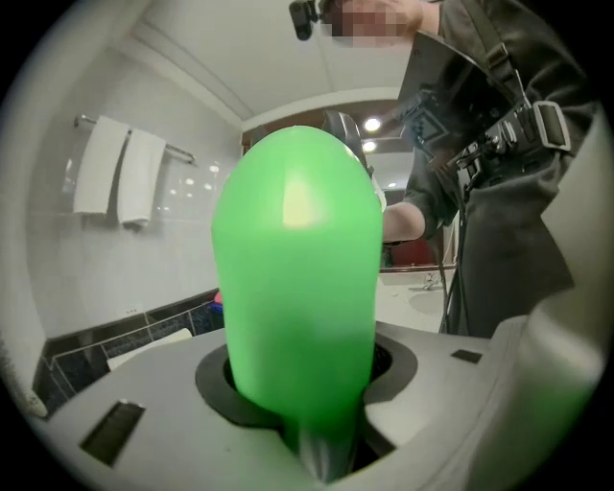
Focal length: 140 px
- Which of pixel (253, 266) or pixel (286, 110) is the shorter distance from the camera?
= pixel (253, 266)
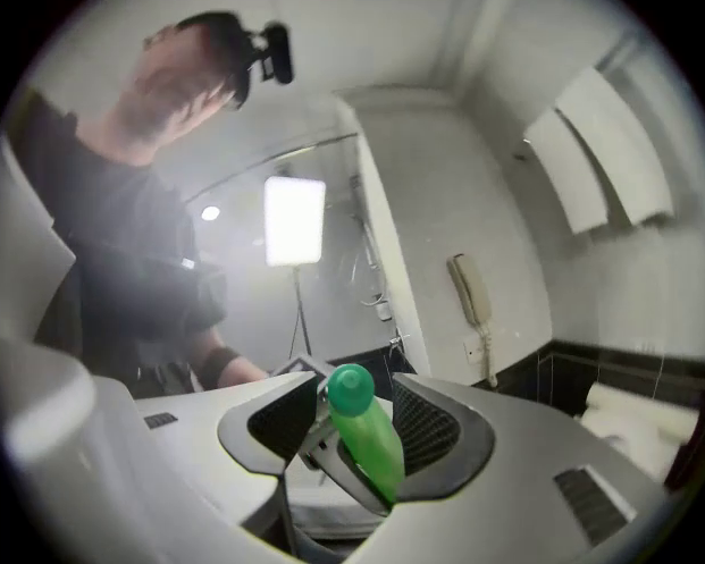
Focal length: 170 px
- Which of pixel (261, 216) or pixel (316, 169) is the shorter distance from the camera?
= pixel (316, 169)
